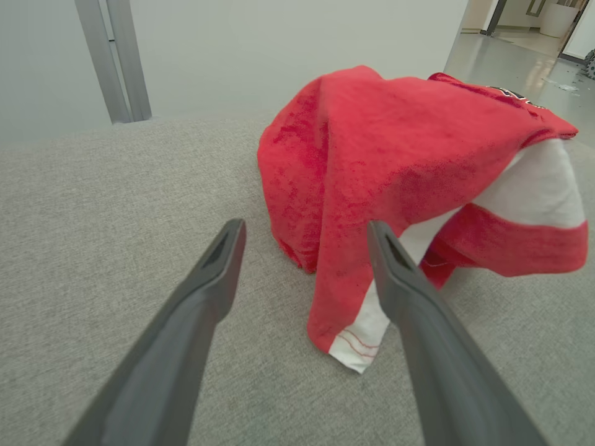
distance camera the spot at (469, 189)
11.2 centimetres
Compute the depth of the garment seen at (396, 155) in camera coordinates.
11.2 centimetres
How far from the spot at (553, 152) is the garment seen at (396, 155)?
5.7 centimetres
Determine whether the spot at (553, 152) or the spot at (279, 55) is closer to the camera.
the spot at (553, 152)
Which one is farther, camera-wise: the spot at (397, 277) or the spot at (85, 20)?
the spot at (85, 20)
